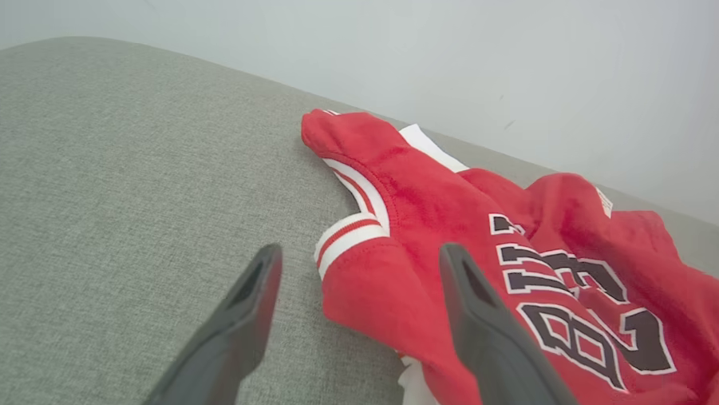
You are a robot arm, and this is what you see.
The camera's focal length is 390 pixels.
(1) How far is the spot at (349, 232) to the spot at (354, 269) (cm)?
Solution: about 2.2 cm
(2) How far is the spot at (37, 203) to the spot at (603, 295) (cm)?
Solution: about 33.5 cm
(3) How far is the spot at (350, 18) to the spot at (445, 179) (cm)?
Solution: about 42.9 cm
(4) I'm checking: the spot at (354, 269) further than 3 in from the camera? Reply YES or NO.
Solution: YES
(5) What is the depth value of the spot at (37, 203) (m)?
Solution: about 0.202 m
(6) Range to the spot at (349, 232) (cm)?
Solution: about 18.0 cm
